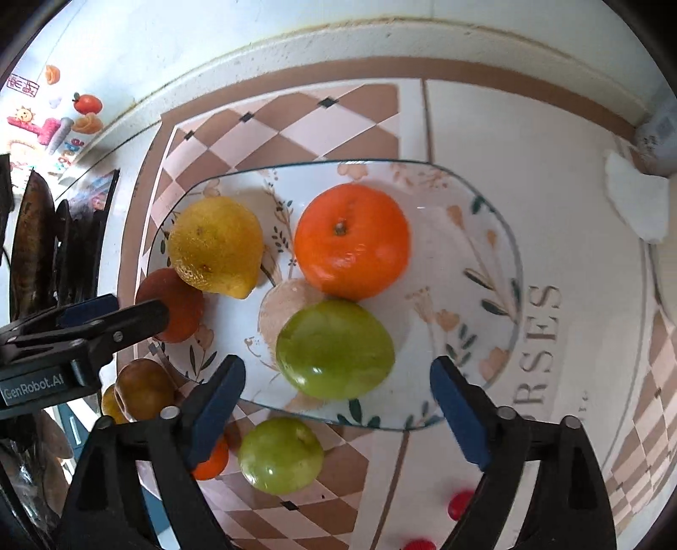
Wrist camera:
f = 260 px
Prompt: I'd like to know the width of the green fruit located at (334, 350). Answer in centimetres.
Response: Around 5.2 centimetres across.

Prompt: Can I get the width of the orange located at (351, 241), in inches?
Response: Around 2.3 inches, I'd say.

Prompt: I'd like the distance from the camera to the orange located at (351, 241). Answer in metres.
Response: The depth is 0.116 metres.

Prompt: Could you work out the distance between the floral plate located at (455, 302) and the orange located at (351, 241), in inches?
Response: Straight line: 3.0 inches.

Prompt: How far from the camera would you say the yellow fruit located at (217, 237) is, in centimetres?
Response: The depth is 12.7 centimetres.

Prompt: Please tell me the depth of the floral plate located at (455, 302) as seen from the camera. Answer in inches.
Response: 5.7 inches, roughly.

